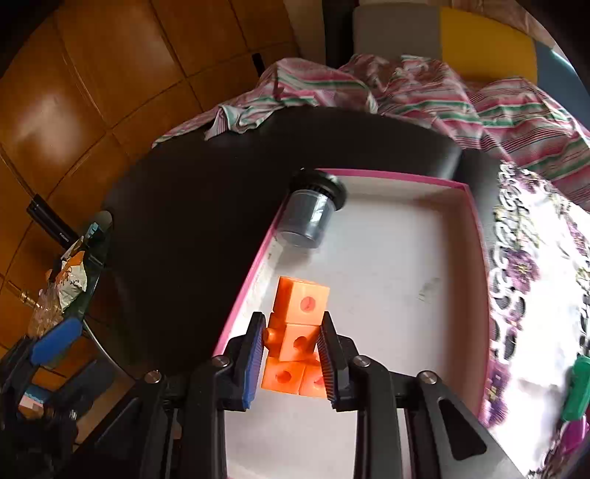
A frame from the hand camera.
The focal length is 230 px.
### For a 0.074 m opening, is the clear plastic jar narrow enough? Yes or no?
Yes

